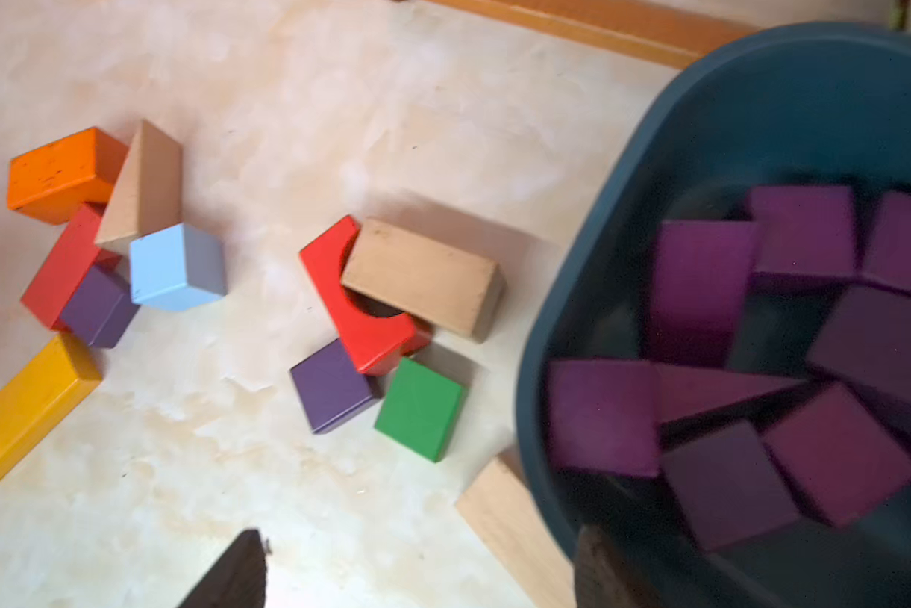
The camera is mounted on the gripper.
(1) hmm, the teal bin located at (816, 104)... left of my hand or right? Answer in a sentence.
Solution: The answer is right.
(2) Please check if the fingers are aligned to the red arch block located at (378, 340) within 12 millimeters. (yes/no)
Solution: No.
(3) Determine whether the gripper is lined up with the green block located at (418, 408) to a tolerance of 20 millimeters. (yes/no)
Solution: No.
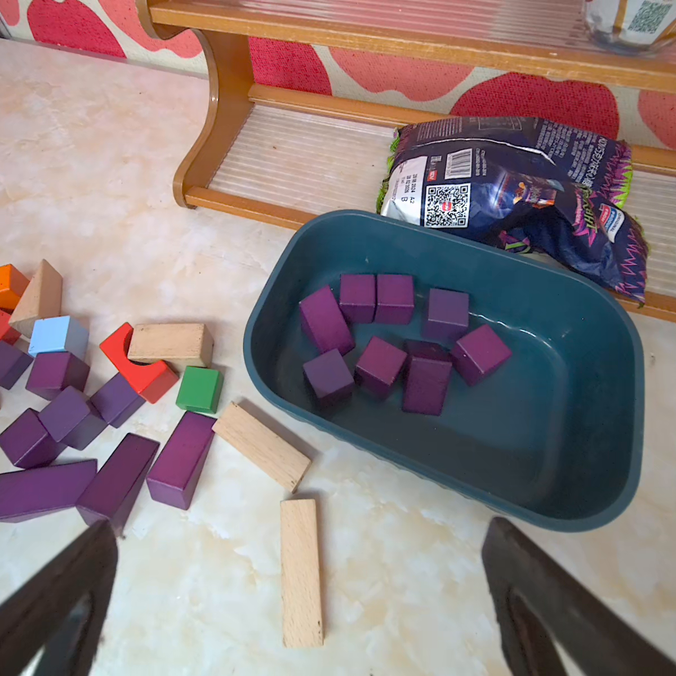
(4) hmm, the teal storage bin located at (532, 442)... left of my hand or right? Answer in a sentence.
Solution: The answer is right.
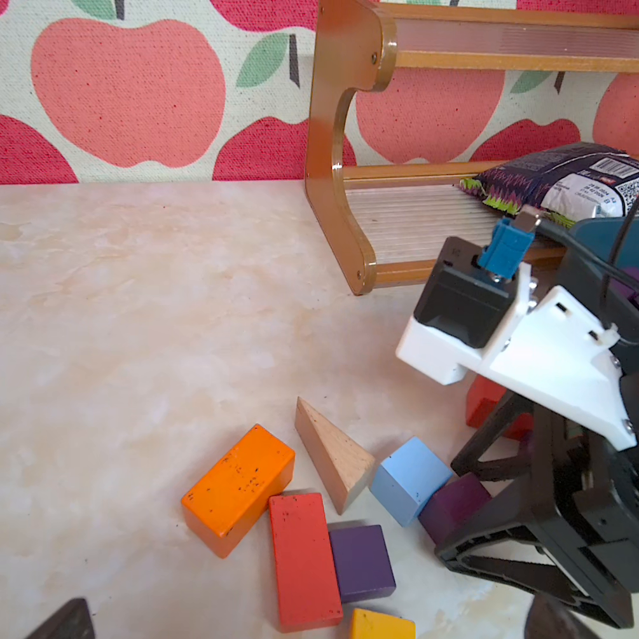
(5) hmm, the light blue cube located at (411, 472)... left of my hand or right? Answer in a sentence.
Solution: The answer is right.
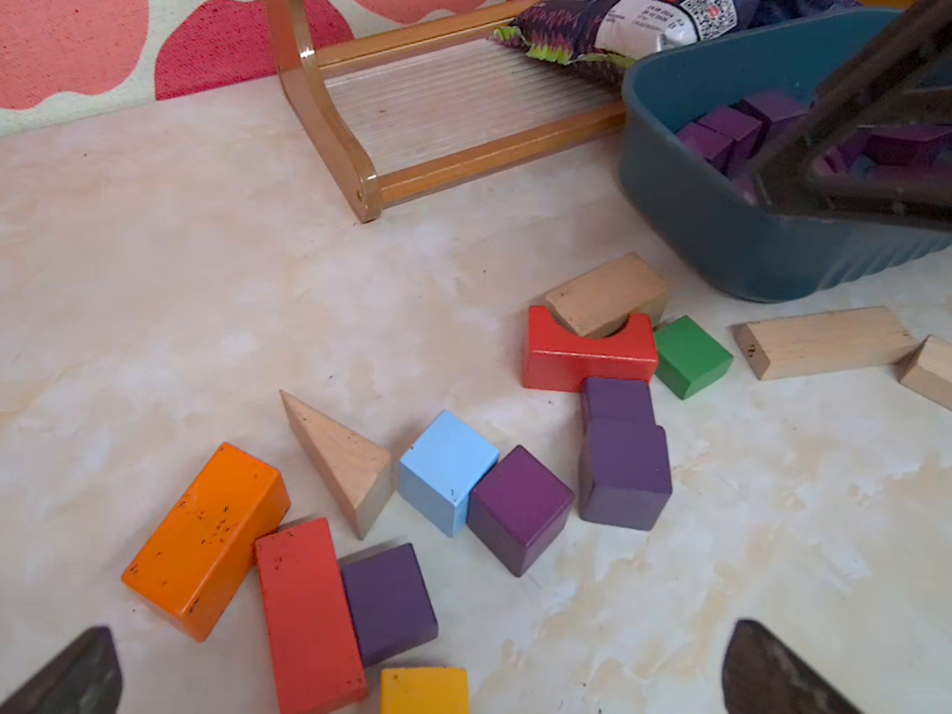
(6) hmm, the purple brick located at (623, 469)... left of my hand or right? Answer in a sentence.
Solution: The answer is right.
